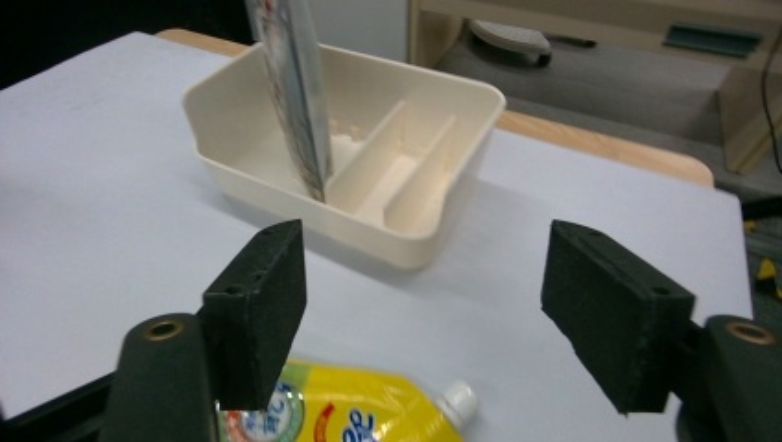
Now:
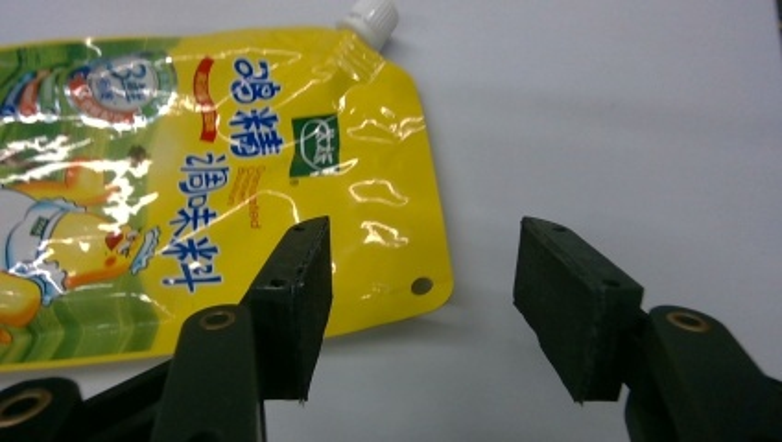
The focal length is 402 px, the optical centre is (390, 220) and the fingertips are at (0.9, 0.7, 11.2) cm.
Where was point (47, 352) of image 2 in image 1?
out of view
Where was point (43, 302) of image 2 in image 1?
out of view
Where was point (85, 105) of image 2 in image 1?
[232, 432]
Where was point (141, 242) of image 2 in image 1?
out of view
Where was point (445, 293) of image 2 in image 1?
out of view
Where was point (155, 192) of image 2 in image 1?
out of view
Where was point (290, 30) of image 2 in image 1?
[394, 385]
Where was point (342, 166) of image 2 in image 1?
out of view
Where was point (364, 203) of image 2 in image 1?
out of view
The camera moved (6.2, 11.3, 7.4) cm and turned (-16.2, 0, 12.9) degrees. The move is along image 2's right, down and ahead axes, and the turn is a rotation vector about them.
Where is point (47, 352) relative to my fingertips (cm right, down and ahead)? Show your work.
Match in image 1: out of view, so can't triangulate
Depth by eye: about 13.6 cm
Right of the camera = (x - centre x) * depth / focal length = (47 - 390) * 13.6 / 402 = -11.6 cm
Down from the camera = (y - centre y) * depth / focal length = (352 - 220) * 13.6 / 402 = 4.5 cm
Offset = (right, down, depth) - fingertips = (-11.6, 4.5, 13.6) - (0.9, 0.7, 11.2) = (-12.5, 3.8, 2.4) cm
Would closing now pinch that exact spot? no
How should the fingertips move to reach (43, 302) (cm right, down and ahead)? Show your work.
Match in image 1: out of view, so can't triangulate
Depth by eye: about 13.9 cm
Right of the camera = (x - centre x) * depth / focal length = (43 - 390) * 13.9 / 402 = -12.0 cm
Down from the camera = (y - centre y) * depth / focal length = (302 - 220) * 13.9 / 402 = 2.8 cm
Offset = (right, down, depth) - fingertips = (-12.0, 2.8, 13.9) - (0.9, 0.7, 11.2) = (-12.9, 2.1, 2.7) cm
Would closing now pinch that exact spot? no
